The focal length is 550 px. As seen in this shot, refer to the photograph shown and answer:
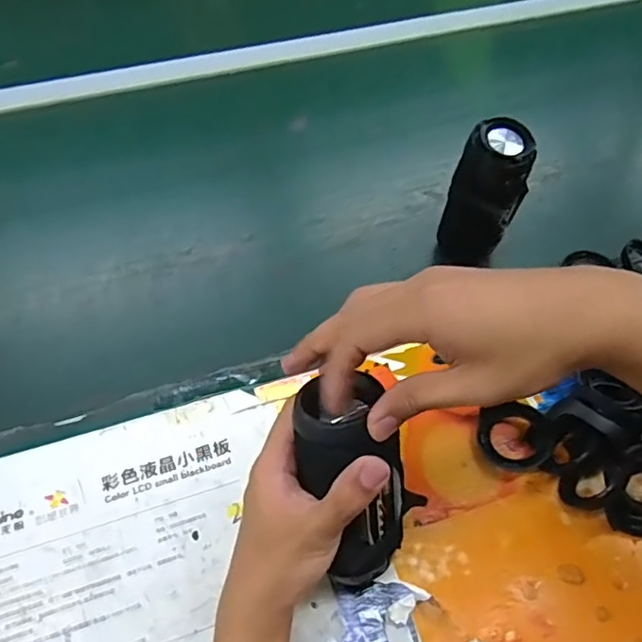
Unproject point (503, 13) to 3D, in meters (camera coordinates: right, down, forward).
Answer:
(0.315, -0.527, 0.971)

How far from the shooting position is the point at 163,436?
19.21 inches

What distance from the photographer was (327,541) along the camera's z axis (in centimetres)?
32.6

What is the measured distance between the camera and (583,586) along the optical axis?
0.40m

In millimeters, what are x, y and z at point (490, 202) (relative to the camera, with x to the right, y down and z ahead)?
(162, -112, 528)

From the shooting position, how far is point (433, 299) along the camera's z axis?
278 millimetres

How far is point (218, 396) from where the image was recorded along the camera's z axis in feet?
1.67

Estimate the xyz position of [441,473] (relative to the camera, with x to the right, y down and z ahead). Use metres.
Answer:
(0.102, 0.130, 0.461)

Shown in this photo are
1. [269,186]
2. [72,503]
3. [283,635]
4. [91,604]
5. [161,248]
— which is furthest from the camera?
[269,186]

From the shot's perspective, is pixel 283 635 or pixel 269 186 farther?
pixel 269 186

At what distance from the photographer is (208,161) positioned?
722 millimetres

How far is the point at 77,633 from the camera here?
0.40 metres

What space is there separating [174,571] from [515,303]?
330mm

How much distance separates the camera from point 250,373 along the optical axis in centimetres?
52.1

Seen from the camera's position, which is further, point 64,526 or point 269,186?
point 269,186

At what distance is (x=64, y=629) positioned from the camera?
40.4 centimetres

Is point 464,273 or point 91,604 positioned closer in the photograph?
point 464,273

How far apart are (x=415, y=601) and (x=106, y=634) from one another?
0.23m

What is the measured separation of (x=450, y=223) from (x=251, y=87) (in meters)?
0.38

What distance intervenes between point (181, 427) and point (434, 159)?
46.3 centimetres

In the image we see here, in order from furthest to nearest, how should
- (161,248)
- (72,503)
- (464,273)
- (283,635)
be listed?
(161,248) → (72,503) → (283,635) → (464,273)

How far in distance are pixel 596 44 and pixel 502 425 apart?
87.8cm

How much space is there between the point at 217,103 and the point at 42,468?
0.52 meters
